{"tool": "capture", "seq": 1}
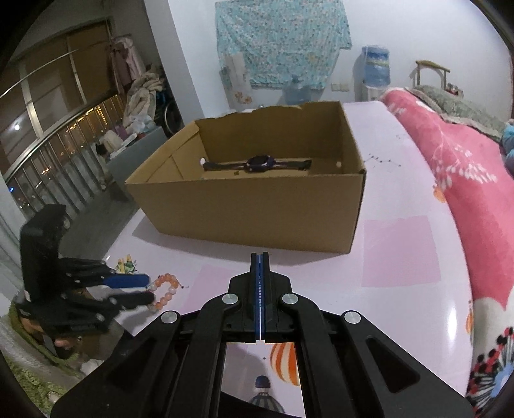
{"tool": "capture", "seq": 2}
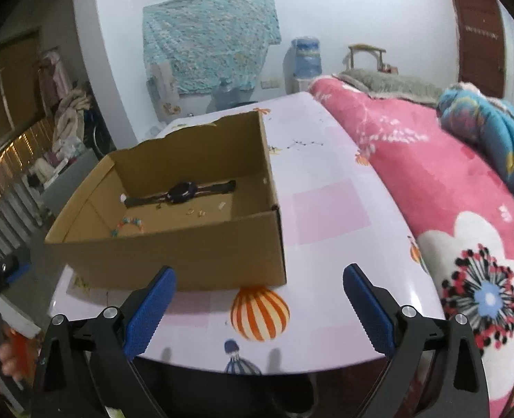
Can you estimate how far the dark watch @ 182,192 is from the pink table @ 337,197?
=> The distance of the pink table @ 337,197 from the dark watch @ 182,192 is about 24.3 cm.
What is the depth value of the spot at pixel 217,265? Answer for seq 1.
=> The distance from the camera to the spot at pixel 217,265 is 23.9 cm.
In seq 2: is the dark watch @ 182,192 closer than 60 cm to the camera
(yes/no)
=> yes
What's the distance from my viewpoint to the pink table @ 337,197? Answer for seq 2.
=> In camera coordinates, the pink table @ 337,197 has a depth of 28.0 cm.
